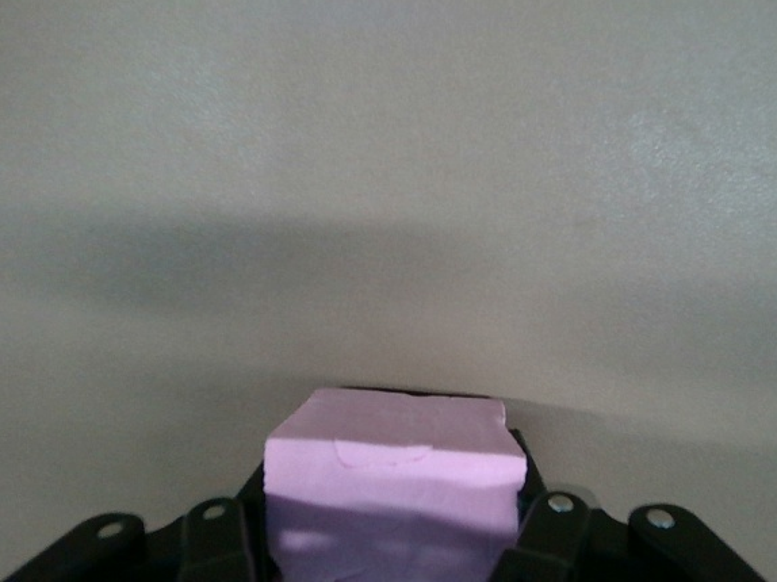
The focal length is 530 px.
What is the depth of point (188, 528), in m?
0.106
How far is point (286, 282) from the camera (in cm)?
18.4
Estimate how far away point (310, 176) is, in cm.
17.9
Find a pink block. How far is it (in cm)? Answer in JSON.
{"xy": [393, 486], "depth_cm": 11.7}
